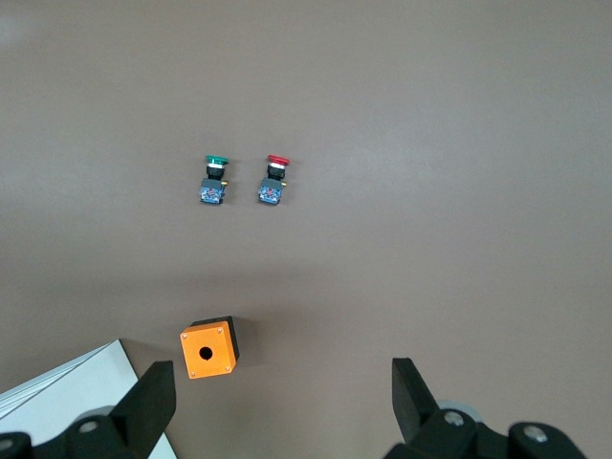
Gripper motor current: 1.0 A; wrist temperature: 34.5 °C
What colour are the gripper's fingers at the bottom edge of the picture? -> Black
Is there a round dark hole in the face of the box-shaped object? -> Yes, there is a round dark hole near the middle of its face.
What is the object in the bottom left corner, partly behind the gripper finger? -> It is a white object with a pointed corner, only partly in view.
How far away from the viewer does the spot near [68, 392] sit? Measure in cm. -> 49.9 centimeters
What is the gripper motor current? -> 1.0 A
